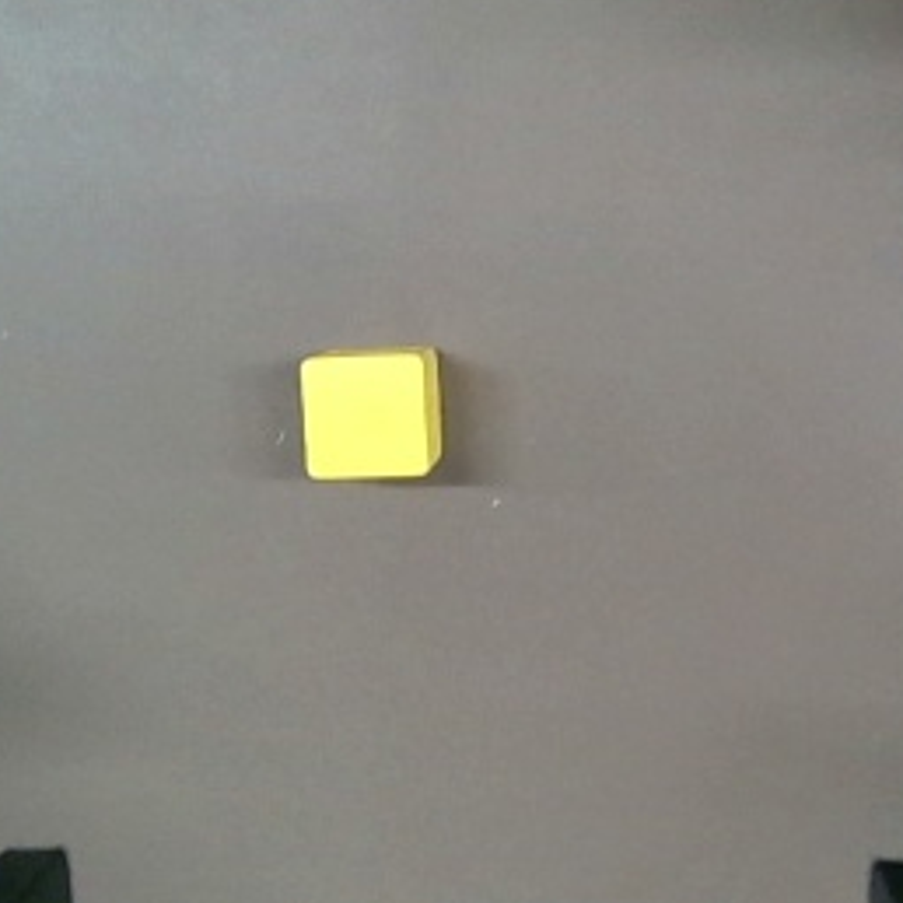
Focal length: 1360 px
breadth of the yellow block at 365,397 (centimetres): 5.4
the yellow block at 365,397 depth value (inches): 21.4
